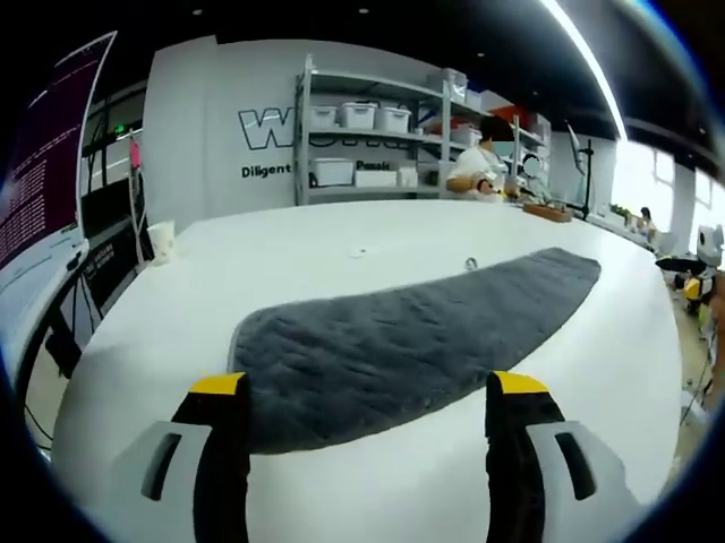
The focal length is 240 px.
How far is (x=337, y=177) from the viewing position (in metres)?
2.209

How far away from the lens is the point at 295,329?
0.742 feet

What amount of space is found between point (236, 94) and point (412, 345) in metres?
2.767

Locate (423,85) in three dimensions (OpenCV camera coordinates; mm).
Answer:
(744, -2490, 2437)

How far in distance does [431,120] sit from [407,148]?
576 mm

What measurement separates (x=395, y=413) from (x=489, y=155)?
68.68 inches

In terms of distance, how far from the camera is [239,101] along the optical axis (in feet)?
5.708

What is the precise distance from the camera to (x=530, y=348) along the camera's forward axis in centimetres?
19.5

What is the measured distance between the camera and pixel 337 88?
1962 mm

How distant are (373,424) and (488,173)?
5.140ft

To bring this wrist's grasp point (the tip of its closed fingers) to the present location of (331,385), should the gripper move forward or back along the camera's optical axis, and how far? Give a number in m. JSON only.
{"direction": "forward", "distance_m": 0.038}

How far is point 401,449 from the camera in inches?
4.91

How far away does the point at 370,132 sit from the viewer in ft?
6.278

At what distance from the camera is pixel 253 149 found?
2.053 meters

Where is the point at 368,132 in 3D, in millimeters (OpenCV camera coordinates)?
(12, -1248, 1906)

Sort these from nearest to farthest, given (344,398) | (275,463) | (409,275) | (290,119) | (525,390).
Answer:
1. (525,390)
2. (275,463)
3. (344,398)
4. (409,275)
5. (290,119)

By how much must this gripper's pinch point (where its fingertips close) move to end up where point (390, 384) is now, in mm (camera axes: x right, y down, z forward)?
(19, 32, 38)

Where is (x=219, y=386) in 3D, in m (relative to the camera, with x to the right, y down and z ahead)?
(-0.064, 0.049, 0.080)

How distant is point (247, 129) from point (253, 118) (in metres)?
0.136

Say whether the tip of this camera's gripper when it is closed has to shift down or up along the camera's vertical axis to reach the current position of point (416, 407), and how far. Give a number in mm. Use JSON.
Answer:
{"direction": "down", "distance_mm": 44}

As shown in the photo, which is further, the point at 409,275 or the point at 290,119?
the point at 290,119

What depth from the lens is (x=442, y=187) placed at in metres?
1.796

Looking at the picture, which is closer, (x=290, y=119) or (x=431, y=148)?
(x=290, y=119)

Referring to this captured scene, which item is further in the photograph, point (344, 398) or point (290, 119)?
point (290, 119)

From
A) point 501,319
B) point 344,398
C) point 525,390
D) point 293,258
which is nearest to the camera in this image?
point 525,390

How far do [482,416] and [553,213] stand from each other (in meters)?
1.343

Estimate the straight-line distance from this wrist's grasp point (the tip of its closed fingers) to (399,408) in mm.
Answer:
53
